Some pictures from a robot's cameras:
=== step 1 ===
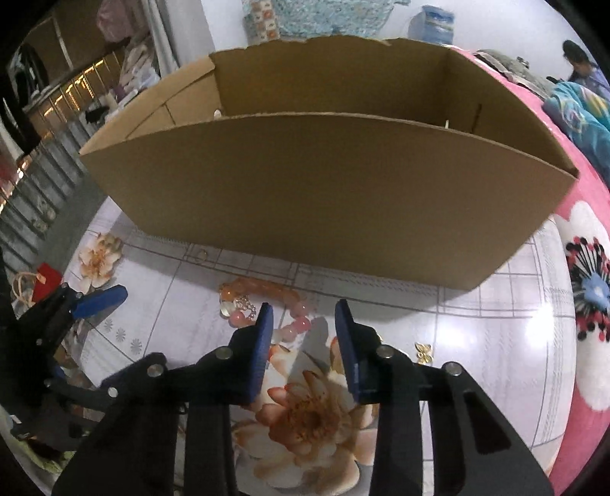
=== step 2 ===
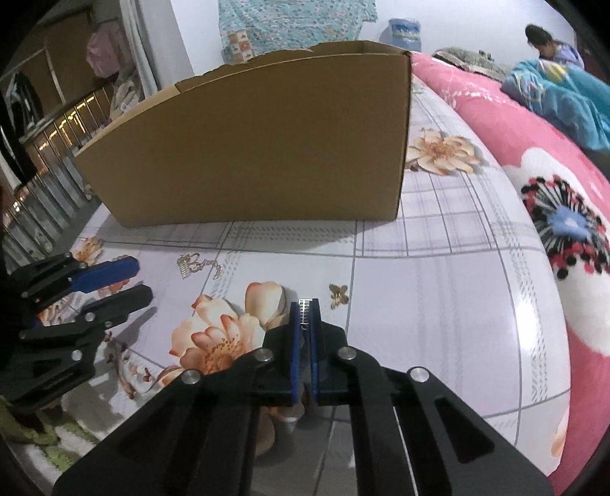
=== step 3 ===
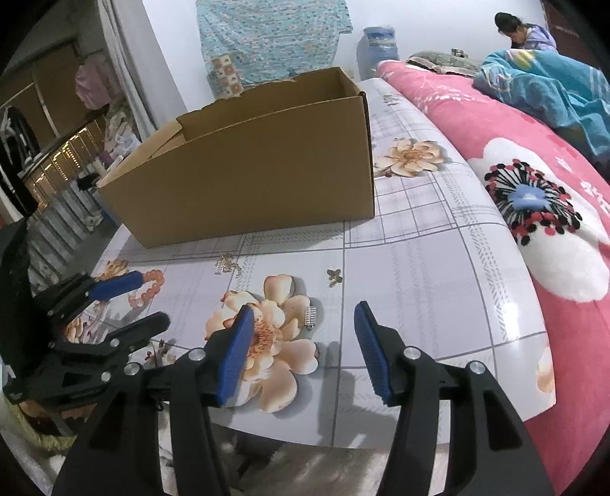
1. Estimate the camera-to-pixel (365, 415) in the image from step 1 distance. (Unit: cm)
10.9 centimeters
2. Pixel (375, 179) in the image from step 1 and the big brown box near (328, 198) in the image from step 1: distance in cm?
2.4 centimeters
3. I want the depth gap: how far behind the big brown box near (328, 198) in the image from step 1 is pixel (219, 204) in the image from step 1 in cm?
2.5 centimeters
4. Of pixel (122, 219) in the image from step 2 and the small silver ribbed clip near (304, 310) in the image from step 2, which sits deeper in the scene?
pixel (122, 219) in the image from step 2
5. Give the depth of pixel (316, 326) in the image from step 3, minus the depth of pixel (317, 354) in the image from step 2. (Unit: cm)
7.8 centimeters
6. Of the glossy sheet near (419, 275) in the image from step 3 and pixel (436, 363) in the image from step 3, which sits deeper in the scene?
the glossy sheet near (419, 275) in the image from step 3
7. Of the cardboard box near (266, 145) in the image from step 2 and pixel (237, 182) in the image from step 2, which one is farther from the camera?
pixel (237, 182) in the image from step 2
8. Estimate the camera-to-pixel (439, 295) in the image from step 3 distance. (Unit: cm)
13.9 centimeters
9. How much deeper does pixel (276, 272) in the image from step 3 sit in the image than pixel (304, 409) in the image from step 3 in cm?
7.6 centimeters
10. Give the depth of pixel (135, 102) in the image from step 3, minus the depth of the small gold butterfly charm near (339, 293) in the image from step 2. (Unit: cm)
106.9 centimeters
